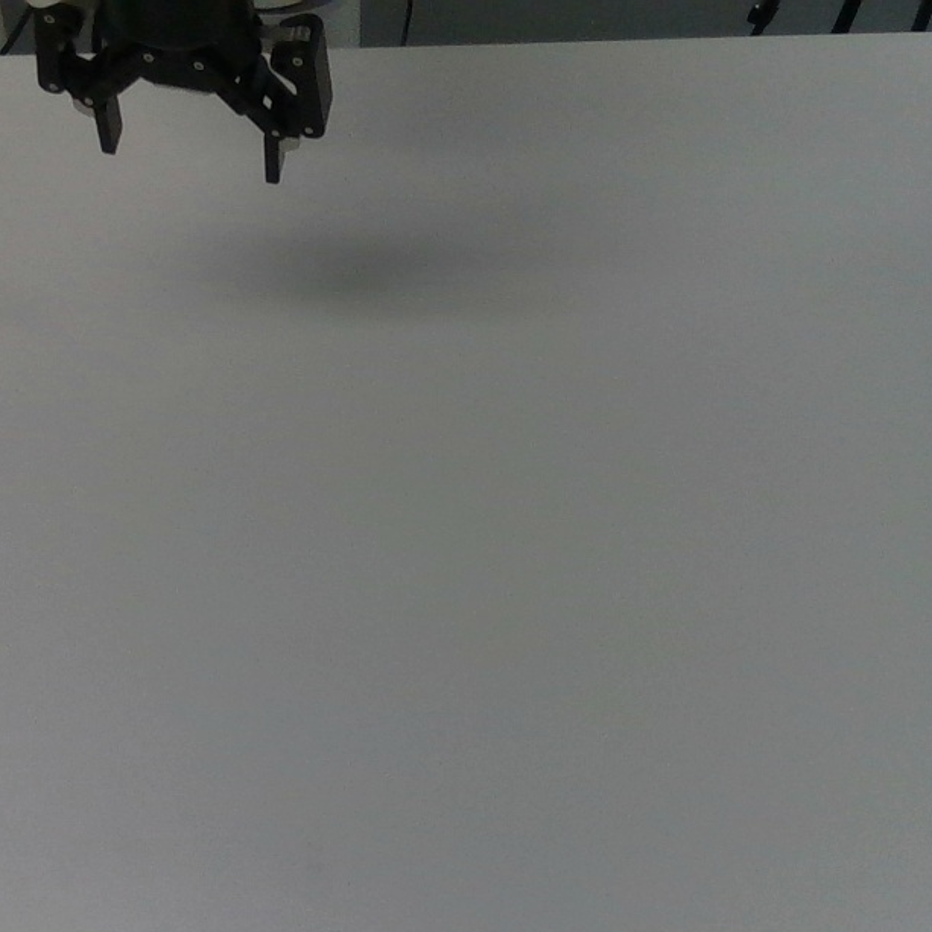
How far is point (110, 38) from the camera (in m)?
0.678
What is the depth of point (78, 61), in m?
0.718
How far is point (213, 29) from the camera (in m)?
0.639
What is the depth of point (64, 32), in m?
0.679
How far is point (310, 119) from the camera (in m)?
0.703
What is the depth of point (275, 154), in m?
0.740
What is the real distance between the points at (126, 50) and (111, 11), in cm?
4.8
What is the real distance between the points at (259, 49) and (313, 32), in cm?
2.8
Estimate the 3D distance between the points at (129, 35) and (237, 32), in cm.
5.4
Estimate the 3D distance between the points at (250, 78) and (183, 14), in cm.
8.5
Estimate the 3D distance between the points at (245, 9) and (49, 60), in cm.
11.6
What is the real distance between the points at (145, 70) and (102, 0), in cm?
5.1
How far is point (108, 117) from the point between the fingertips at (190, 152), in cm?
4.9
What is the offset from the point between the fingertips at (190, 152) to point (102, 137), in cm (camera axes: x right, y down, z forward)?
-4.6, -0.4, -1.6
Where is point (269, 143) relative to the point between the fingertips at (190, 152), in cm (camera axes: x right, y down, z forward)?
4.7, 0.5, -3.4
